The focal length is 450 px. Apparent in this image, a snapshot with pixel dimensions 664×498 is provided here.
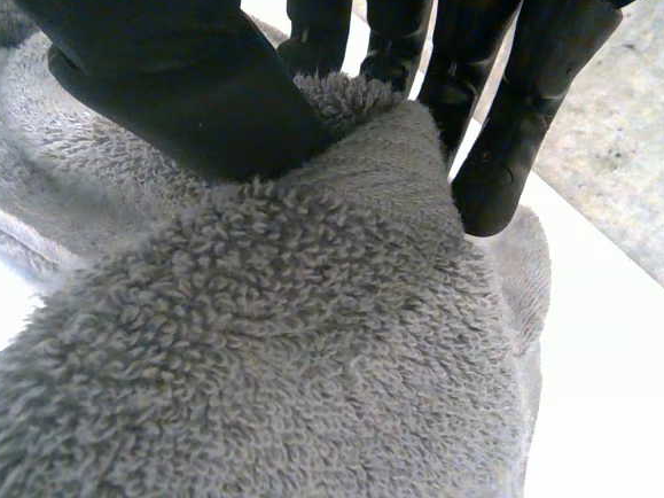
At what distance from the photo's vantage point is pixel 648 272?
53.6 cm

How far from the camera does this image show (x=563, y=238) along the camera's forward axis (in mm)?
496

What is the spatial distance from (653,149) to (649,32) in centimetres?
12.5

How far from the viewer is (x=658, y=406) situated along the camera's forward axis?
15.55 inches

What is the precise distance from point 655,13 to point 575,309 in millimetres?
330

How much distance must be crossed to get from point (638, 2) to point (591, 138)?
0.479 feet

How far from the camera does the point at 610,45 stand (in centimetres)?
49.7

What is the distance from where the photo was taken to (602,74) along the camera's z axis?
509mm

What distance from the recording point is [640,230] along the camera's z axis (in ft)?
1.737

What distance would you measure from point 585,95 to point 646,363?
0.306 metres

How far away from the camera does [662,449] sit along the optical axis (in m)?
0.371

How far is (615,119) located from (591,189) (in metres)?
0.085

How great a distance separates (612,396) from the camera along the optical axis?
1.251 ft

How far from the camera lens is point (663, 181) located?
0.504 meters

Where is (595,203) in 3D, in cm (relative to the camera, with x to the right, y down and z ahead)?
(32.5, -5.6, 55.0)

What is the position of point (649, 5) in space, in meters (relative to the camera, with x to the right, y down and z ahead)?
(0.338, -0.259, 0.468)

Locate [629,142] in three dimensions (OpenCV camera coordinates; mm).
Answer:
(343, -122, 513)

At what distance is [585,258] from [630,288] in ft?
0.206
